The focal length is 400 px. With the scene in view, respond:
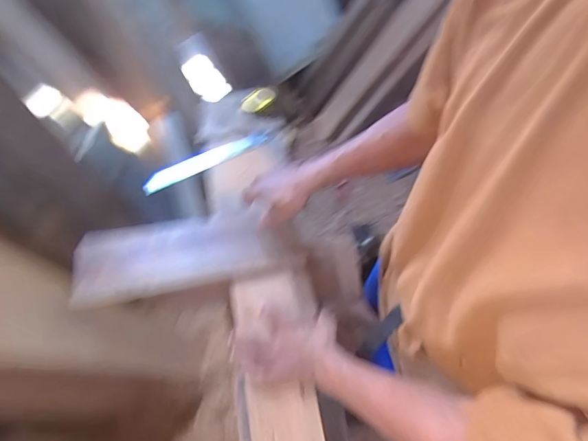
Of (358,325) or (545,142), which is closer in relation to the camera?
(545,142)

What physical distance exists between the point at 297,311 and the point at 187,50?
1.087m

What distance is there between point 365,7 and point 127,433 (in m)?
1.560

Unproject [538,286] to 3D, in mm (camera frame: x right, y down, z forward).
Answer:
(150, 41, 243)

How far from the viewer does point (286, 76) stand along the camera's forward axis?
70.17 inches

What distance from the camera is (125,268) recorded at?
2.199 feet

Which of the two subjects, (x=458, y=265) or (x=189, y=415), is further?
(x=189, y=415)

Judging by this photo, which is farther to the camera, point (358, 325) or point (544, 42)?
point (358, 325)

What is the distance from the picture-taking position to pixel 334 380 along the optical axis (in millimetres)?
529

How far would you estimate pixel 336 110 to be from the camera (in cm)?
161.8

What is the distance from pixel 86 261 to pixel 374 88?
1.166 meters

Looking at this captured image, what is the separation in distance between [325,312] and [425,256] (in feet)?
0.880

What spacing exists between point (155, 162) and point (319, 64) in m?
0.890

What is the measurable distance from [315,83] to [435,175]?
4.747 feet

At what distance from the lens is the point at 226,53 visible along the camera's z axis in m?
1.525

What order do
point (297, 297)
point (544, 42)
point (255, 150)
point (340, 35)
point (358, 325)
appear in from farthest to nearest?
point (340, 35) → point (358, 325) → point (255, 150) → point (297, 297) → point (544, 42)

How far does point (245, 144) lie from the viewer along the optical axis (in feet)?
3.070

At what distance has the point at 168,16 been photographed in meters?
1.256

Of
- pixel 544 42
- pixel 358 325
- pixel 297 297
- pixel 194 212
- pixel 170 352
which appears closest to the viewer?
pixel 544 42

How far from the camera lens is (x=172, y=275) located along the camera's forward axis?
679 mm

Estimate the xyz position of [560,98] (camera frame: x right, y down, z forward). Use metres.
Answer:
(0.152, -0.070, 0.226)

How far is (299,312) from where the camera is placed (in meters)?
0.676

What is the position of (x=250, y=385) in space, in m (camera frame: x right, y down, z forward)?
(-0.065, 0.247, 0.591)
